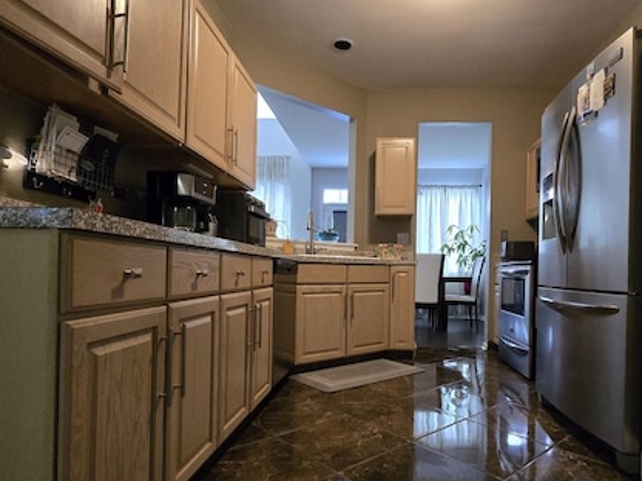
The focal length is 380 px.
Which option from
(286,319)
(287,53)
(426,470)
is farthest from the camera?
(287,53)

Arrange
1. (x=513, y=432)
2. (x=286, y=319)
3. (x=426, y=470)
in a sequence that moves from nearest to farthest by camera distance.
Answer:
(x=426, y=470), (x=513, y=432), (x=286, y=319)

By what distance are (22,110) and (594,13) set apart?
11.4 ft

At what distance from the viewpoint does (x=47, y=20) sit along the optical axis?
3.69 ft

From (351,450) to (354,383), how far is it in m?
0.95

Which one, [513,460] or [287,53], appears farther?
[287,53]

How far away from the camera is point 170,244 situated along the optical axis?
1.13 metres

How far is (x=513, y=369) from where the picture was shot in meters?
2.79

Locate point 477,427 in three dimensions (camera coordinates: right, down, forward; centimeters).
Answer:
(77, 92, 171)

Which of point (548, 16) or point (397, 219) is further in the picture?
point (397, 219)

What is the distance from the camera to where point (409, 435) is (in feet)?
5.38

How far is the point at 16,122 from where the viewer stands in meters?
1.37

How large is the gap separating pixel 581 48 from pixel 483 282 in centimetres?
275

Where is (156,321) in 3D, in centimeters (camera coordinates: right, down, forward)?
(-42, 22, 104)

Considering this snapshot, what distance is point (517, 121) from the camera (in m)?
3.83

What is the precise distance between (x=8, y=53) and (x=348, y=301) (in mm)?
2324

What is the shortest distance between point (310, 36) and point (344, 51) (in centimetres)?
34

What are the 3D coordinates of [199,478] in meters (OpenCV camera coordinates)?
(-0.42, 0.85, 1.32)

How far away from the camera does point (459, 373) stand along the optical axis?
8.87 ft

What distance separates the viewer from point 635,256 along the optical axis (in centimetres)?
134

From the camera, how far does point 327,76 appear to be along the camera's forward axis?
3852 mm

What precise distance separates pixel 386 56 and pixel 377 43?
7.9 inches

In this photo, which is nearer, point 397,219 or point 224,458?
point 224,458
